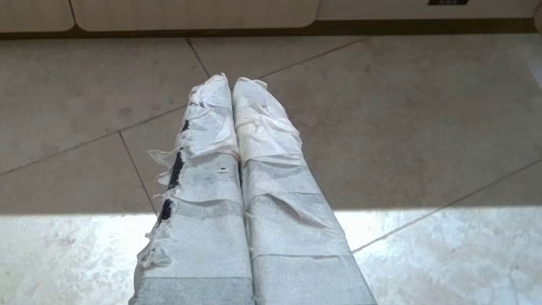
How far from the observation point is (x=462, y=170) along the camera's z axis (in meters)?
0.862

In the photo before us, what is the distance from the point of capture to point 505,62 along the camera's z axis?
3.263 feet

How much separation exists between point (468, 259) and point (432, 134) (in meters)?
0.210

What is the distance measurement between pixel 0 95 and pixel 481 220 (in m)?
0.792

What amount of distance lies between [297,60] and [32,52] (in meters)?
0.483

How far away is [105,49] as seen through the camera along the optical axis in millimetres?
898

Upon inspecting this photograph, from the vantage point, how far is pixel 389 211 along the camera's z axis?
81.0 centimetres

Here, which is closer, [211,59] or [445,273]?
[445,273]

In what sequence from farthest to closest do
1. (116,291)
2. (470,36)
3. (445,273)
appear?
(470,36), (445,273), (116,291)

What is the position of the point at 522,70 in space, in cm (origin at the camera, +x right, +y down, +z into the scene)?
(43.8, -14.8, 98.7)

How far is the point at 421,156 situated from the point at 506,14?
12.82 inches

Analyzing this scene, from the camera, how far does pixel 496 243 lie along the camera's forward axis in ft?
2.644

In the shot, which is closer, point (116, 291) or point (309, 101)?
point (116, 291)

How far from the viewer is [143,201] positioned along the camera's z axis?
0.760 metres

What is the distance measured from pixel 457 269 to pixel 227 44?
520 millimetres

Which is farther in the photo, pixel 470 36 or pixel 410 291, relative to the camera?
pixel 470 36

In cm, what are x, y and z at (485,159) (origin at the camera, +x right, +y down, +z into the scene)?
(33.2, 1.0, 87.8)

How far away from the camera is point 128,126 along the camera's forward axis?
32.44 inches

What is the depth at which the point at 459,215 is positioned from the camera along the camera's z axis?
822 mm

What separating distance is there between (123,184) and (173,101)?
0.570 ft

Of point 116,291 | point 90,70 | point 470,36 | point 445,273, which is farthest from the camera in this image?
point 470,36

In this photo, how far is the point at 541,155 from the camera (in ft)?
2.934

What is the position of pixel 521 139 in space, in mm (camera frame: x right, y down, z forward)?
(399, -24, 907)
